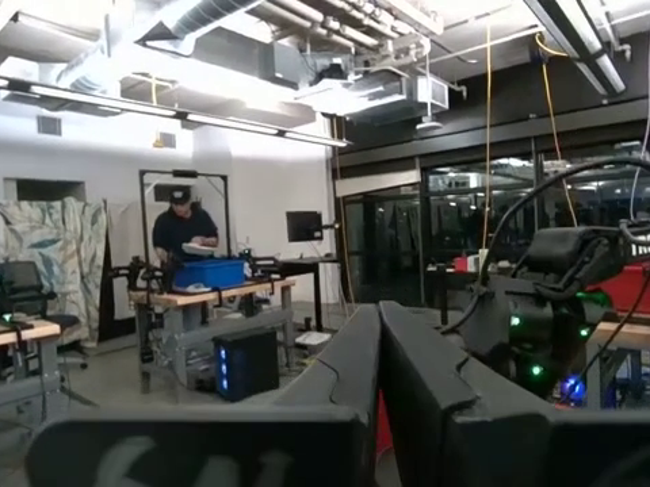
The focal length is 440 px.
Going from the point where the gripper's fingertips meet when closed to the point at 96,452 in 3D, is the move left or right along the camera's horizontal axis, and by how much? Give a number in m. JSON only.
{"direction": "left", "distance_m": 0.032}

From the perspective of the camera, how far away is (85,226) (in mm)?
5566

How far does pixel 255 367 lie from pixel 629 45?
458.5cm

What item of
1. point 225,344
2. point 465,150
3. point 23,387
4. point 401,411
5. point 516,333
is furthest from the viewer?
point 465,150

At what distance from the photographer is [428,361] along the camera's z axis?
0.072 meters

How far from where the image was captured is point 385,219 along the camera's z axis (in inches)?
232.30

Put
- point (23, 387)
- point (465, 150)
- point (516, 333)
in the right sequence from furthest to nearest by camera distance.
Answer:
point (465, 150)
point (23, 387)
point (516, 333)

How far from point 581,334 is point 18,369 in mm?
3128

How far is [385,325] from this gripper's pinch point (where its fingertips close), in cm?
2.0

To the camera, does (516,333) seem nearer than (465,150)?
Yes

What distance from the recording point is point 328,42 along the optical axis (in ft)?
14.611

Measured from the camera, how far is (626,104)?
4.120 metres

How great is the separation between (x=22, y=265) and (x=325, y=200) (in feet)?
12.168

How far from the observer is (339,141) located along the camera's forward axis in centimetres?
600.9

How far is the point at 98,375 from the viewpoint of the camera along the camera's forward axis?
4555 mm

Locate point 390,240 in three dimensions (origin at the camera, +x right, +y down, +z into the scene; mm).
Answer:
(884, -44, 5853)

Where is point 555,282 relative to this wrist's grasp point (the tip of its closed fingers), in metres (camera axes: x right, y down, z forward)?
(0.213, 0.018, 0.311)

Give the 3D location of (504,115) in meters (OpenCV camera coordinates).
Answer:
(2.123, -1.512, 5.101)

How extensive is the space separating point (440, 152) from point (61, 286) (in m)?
4.981

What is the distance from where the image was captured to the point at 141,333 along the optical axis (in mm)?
3984

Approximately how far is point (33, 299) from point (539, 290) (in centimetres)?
331.8

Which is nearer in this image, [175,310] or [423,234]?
[175,310]

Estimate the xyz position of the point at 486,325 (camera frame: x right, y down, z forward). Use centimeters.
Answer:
(15.6, 7.9, 41.6)

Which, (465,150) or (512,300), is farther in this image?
(465,150)

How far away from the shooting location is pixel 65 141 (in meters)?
5.356

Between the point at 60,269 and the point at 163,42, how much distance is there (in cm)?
338.3

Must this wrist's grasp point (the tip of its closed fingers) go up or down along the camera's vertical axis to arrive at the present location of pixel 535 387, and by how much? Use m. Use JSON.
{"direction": "down", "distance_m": 0.125}
